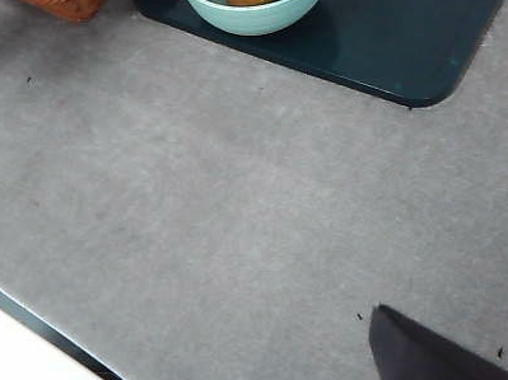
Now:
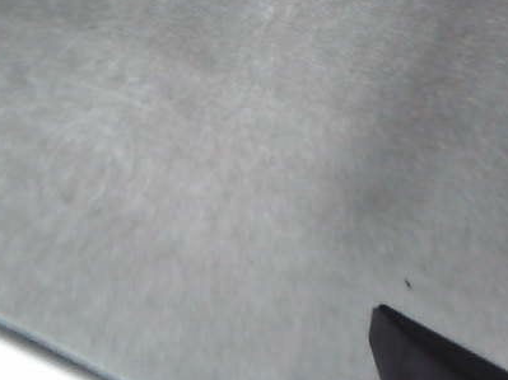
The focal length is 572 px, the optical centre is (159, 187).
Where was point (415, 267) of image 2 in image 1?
[367, 305]
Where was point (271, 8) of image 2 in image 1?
[283, 108]
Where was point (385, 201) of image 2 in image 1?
[349, 252]
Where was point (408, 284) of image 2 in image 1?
[359, 316]
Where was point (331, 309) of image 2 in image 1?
[295, 329]
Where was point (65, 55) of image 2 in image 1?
[124, 116]
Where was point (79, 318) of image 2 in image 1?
[86, 310]
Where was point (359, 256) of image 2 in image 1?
[324, 290]
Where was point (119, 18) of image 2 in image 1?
[170, 98]
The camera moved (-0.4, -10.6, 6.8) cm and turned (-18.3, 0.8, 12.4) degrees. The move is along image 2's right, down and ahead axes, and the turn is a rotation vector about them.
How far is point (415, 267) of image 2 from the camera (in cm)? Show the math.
Same point in image 1: (367, 305)
Lens distortion: small
Corrected for the turn = (367, 305) rotated by (18.3, -0.8, -12.4) degrees = (358, 75)
Parallax in y = 75 - 267 = -192 px
Pixels from centre = 75 - 187 = -112 px
Depth = (focal length * move down - pixels from centre * move ahead) / parallax = (572 * (-10.6) - (-112) * 6.8) / (-192) = (-6063.2 - (-761.6)) / (-192) = -5301.6 / (-192) = 27.6 cm
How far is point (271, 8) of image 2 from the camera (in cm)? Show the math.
Same point in image 1: (283, 108)
Lens distortion: small
Corrected for the turn = (283, 108) rotated by (18.3, -0.8, -12.4) degrees = (245, -120)
Parallax in y = -120 - 8 = -128 px
Pixels from centre = -120 - 187 = -307 px
Depth = (focal length * move down - pixels from centre * move ahead) / parallax = (572 * (-10.6) - (-307) * 6.8) / (-128) = (-6063.2 - (-2087.6)) / (-128) = -3975.6 / (-128) = 31.1 cm
